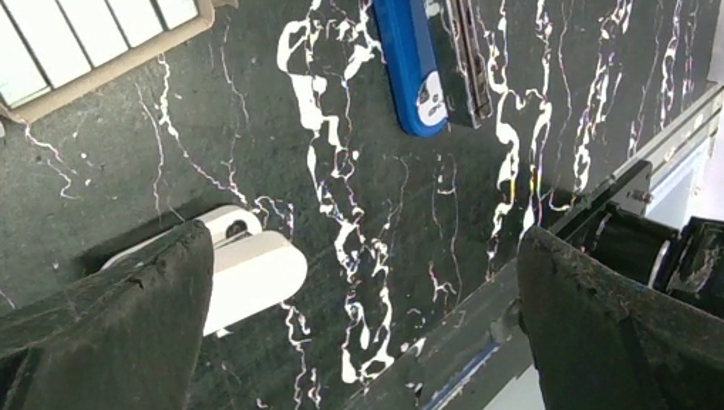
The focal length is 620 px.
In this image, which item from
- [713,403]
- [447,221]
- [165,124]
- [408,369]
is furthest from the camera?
[408,369]

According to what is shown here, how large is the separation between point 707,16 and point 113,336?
0.644 meters

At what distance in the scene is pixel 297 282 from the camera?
22.8cm

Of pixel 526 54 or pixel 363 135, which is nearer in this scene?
pixel 363 135

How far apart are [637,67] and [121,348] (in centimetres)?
49.7

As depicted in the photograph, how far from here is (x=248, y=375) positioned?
0.943ft

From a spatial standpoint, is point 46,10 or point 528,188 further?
point 528,188

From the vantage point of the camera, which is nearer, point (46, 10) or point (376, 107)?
point (46, 10)

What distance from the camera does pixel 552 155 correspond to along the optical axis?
43.5 cm

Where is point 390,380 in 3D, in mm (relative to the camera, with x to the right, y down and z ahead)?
(17, 105, 377)

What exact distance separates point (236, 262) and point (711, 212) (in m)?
0.726

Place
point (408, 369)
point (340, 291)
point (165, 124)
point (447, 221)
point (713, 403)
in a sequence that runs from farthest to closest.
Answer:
point (408, 369)
point (447, 221)
point (340, 291)
point (165, 124)
point (713, 403)

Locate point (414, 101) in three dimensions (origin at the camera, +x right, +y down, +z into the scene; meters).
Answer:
(0.025, -0.049, 0.291)

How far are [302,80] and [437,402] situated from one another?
270 mm

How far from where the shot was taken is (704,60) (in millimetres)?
615

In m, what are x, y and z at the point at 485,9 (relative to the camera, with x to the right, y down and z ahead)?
(0.067, -0.105, 0.323)

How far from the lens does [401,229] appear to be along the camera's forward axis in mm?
334

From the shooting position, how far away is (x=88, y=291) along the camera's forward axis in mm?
100

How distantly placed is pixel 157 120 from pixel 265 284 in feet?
0.223

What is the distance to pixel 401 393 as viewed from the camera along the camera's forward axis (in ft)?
1.293

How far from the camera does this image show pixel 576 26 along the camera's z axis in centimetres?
40.1

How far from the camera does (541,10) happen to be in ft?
1.188

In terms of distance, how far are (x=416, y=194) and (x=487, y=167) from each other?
67mm
